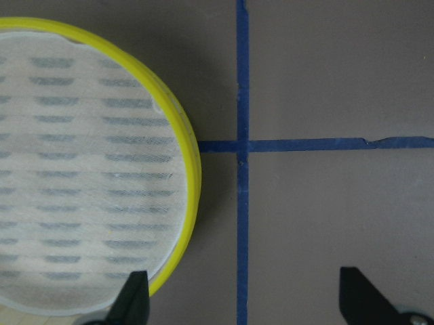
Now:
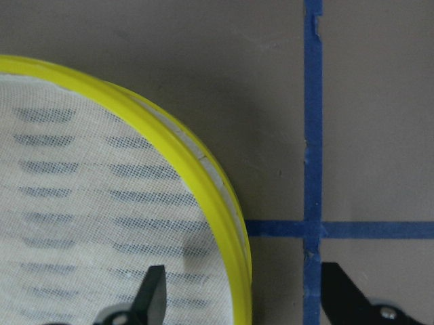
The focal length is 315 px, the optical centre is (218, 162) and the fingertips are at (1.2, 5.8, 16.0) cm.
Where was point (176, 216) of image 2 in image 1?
[149, 133]
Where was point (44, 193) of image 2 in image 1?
[53, 119]
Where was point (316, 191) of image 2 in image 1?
[245, 120]
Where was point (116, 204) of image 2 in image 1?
[106, 126]
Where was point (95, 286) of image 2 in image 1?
[92, 185]
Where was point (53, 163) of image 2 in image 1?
[60, 97]
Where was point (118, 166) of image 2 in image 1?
[107, 99]
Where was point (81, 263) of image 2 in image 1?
[82, 169]
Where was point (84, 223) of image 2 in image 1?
[84, 140]
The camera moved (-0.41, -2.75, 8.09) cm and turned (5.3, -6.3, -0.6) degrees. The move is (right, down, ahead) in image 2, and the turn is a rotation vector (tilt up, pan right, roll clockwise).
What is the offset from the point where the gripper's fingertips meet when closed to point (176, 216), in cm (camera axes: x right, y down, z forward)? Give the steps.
In image 1: (149, 133)
Lens distortion: small
With the camera's turn undone = (149, 133) rotated by (-5.3, 6.3, 0.6) degrees = (185, 162)
Disparity in y = 162 - 216 = -54 px
Pixels from centre = 162 - 162 = 0 px
Depth = (focal length · move down - pixels from centre · move ahead) / disparity = (315 · (-2.75) - 0 · 8.09) / (-54) = (-866.25 - 0) / (-54) = -866.25 / (-54) = 16.0 cm
Right of the camera = (x - centre x) · depth / focal length = (176 - 218) · 16.0 / 315 = -2.1 cm
Down from the camera = (y - centre y) · depth / focal length = (216 - 162) · 16.0 / 315 = 2.7 cm
Offset = (right, down, depth) - fingertips = (-2.1, 2.7, 16.0) - (1.2, 5.8, 16.0) = (-3.3, -3.1, 0.0) cm
Between the fingers? no
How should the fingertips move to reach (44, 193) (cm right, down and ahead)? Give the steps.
In image 1: (53, 119)
Lens distortion: small
With the camera's turn undone = (53, 119) rotated by (-5.3, 6.3, 0.6) degrees = (96, 148)
Disparity in x = 96 - 44 = 52 px
Pixels from centre = 96 - 218 = -122 px
Depth = (focal length · move right - pixels from centre · move ahead) / disparity = (315 · (-0.41) - (-122) · 8.09) / 52 = (-129.15 - (-986.98)) / 52 = 857.83 / 52 = 16.5 cm
Right of the camera = (x - centre x) · depth / focal length = (44 - 218) · 16.5 / 315 = -9.1 cm
Down from the camera = (y - centre y) · depth / focal length = (193 - 162) · 16.5 / 315 = 1.6 cm
Offset = (right, down, depth) - fingertips = (-9.1, 1.6, 16.5) - (1.2, 5.8, 16.0) = (-10.3, -4.2, 0.5) cm
Between the fingers? no
